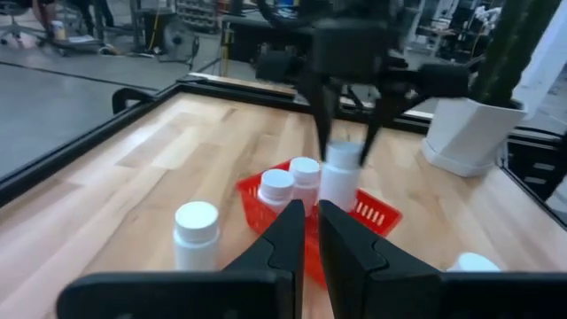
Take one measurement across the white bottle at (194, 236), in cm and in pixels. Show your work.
Actual size ≈ 3.8 cm
Endpoints: (174, 236), (219, 236)
Apparent size = 219 − 174 = 45 px
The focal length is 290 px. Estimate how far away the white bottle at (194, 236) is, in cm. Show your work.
Depth = focal length × actual size / apparent size = 290 × 3.8 / 45 = 24.5 cm
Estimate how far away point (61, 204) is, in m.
0.329
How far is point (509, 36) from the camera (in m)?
0.446
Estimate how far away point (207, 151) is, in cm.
47.8
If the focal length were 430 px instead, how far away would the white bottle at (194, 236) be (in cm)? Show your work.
Depth = focal length × actual size / apparent size = 430 × 3.8 / 45 = 36.3 cm
